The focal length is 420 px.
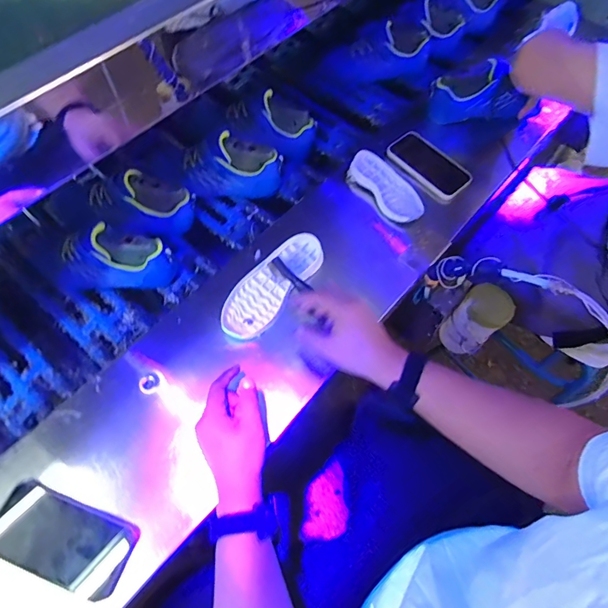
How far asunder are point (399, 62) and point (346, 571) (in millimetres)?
1007

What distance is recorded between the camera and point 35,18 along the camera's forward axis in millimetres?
402

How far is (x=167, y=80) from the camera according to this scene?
0.804 metres

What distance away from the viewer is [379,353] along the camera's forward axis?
1.724 feet

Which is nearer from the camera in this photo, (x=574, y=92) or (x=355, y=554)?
(x=574, y=92)

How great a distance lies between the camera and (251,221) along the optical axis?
0.754 meters

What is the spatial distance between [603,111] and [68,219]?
86.9cm

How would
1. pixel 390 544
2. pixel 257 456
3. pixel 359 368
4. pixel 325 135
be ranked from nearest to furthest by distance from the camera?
pixel 257 456
pixel 359 368
pixel 390 544
pixel 325 135

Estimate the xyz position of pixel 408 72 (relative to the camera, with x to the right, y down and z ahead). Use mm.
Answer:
(235, -520, 936)

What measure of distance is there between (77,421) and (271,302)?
309 mm

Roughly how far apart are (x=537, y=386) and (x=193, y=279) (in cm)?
117.2

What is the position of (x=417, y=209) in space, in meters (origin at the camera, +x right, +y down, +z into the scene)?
(0.196, -0.163, 0.718)

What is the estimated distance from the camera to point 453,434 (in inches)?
19.99

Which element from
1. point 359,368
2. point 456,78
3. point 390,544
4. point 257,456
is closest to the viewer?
point 257,456

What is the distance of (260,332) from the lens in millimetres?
611

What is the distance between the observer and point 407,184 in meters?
0.747

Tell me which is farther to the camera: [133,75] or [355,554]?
[133,75]

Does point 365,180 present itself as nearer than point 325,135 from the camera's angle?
Yes

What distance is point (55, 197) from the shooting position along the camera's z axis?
789 mm

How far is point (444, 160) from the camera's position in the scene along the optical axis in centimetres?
80.3

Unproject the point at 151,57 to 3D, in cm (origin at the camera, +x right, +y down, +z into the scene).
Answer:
(-28.7, -46.2, 78.4)

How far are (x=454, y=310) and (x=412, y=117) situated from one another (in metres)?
0.421

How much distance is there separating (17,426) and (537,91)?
33.73 inches
